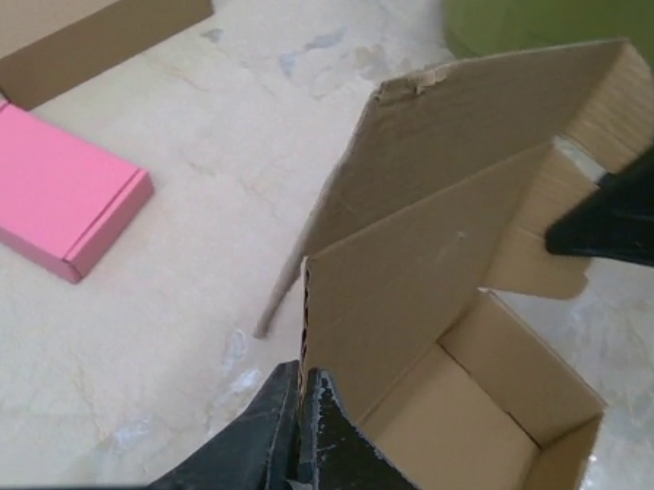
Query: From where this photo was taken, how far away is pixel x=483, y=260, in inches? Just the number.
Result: 10.8
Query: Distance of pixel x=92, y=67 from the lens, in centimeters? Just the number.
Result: 45.7
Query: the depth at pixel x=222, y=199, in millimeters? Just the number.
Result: 408
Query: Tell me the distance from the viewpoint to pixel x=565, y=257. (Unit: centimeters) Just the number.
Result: 28.3
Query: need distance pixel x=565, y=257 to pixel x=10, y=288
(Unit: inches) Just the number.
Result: 13.4
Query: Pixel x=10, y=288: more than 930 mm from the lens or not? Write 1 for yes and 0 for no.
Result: 0
